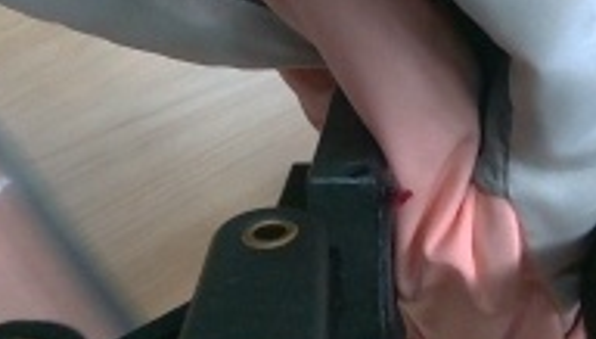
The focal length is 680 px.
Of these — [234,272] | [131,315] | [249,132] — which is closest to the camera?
[234,272]

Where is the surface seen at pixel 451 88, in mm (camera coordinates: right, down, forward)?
(19, -10, 80)

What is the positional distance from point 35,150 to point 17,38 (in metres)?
0.047

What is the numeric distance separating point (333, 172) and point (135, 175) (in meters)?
0.201

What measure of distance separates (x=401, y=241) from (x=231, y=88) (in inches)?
8.42

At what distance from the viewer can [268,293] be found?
0.066 meters

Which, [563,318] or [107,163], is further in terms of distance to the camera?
[107,163]

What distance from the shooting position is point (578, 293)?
0.085 meters

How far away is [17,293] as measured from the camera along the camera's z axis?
0.250 m

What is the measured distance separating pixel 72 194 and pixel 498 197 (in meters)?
0.213

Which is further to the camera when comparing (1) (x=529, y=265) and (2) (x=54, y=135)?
(2) (x=54, y=135)

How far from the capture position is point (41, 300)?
251 mm

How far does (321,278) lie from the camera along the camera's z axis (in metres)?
0.068

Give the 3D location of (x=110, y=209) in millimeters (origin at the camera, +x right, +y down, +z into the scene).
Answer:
(-68, 14, 266)

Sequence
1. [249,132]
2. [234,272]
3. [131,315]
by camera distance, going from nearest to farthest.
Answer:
1. [234,272]
2. [131,315]
3. [249,132]

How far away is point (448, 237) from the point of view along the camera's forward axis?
0.277 ft

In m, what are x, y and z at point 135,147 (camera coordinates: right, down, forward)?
(-0.062, -0.009, 0.276)

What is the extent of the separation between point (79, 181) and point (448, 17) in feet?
0.698

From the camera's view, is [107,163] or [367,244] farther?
[107,163]

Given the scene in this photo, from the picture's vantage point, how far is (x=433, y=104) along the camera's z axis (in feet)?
0.265

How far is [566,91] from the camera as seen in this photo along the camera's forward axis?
67 mm

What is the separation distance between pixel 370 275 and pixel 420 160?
1.5 centimetres

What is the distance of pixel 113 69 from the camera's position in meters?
0.285
